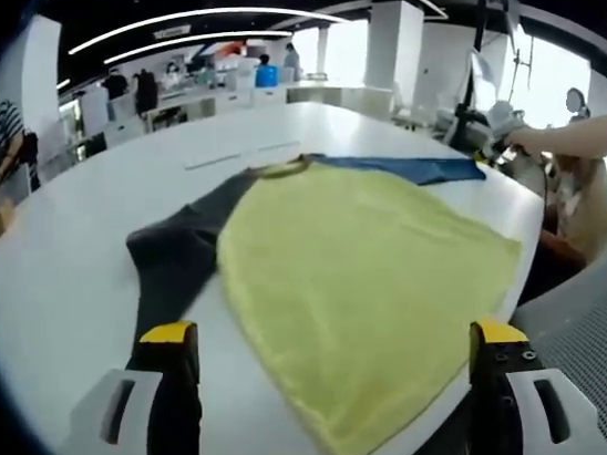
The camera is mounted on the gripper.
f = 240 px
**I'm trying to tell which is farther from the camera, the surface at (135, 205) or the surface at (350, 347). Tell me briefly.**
That would be the surface at (135, 205).

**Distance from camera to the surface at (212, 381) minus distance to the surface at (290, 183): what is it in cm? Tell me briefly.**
-23.7 cm, approximately.

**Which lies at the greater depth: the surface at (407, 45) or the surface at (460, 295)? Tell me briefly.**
Looks like the surface at (407, 45).

